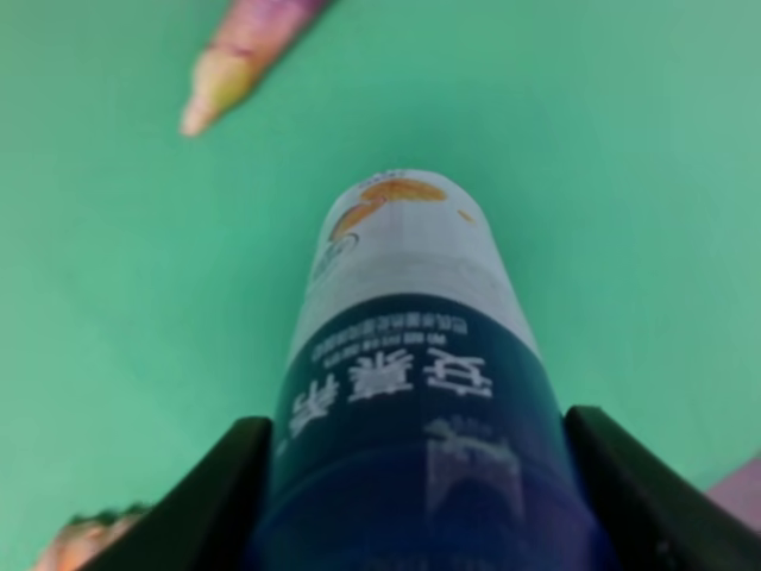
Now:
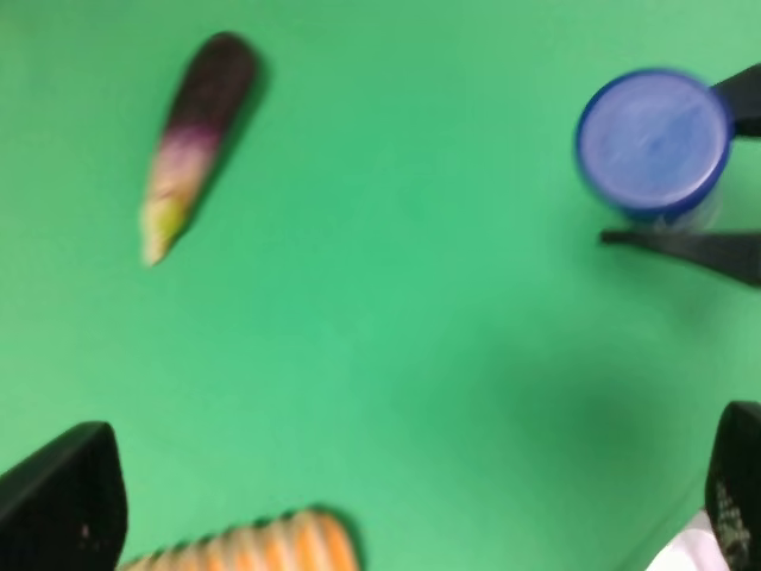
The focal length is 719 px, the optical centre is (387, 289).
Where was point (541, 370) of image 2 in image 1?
[571, 375]
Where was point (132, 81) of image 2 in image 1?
out of view
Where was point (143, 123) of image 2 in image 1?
out of view
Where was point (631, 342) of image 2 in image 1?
[660, 363]
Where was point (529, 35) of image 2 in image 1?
out of view
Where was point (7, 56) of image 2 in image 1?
out of view
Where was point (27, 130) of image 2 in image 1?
out of view
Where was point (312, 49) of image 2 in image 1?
out of view
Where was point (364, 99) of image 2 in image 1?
out of view
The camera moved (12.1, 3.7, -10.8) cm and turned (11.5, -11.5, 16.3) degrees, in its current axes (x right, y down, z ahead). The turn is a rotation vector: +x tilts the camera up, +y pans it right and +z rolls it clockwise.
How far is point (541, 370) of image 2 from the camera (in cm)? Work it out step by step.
Match in image 1: (571, 375)
Lens distortion: small
Corrected for the turn = (571, 375) rotated by (-11.5, 11.5, -16.3) degrees = (786, 453)
Parallax in x = 786 − 541 = 245 px
Pixels from centre = 786 − 387 = 399 px
Depth = (focal length × move right − pixels from centre × move ahead) / parallax = (719 × 12.1 − 399 × (-10.8)) / 245 = (8699.9 − (-4309.2)) / 245 = 13009.1 / 245 = 53.1 cm
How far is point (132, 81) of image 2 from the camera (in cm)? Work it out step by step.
Match in image 1: out of view, so can't triangulate
Estimated depth ≈ 50.3 cm
